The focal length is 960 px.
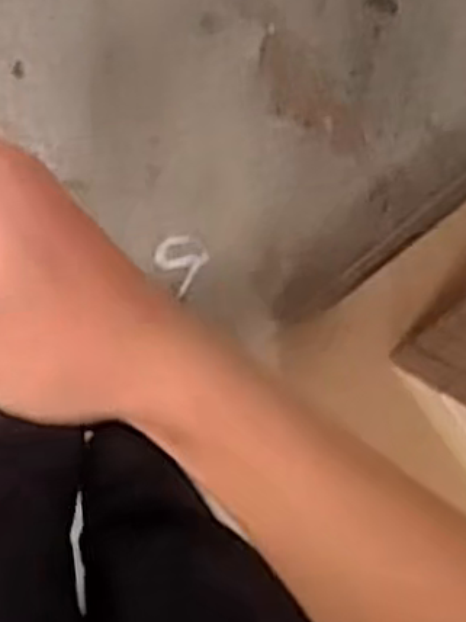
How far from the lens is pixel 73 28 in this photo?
120.1 cm

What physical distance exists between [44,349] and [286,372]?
889mm

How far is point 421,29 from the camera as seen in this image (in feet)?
4.263

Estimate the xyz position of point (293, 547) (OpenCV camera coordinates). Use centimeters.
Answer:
(1.8, 7.5, 33.0)

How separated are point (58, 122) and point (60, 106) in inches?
0.84

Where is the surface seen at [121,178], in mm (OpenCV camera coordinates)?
(-150, -179, 1280)

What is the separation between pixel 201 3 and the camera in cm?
122.0

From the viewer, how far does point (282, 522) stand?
0.327m

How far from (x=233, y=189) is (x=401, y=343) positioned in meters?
0.293

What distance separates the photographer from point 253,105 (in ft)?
4.176

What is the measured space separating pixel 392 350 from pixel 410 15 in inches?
17.81

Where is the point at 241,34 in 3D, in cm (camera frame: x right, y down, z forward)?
(1.3, -36.4, 124.5)

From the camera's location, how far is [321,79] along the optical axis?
1.289 metres

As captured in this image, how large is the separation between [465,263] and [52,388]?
968 mm

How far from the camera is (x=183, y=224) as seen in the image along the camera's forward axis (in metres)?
1.300

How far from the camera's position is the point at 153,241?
4.284 feet

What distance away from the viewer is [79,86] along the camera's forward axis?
1229 millimetres

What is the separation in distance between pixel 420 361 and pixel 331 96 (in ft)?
1.226
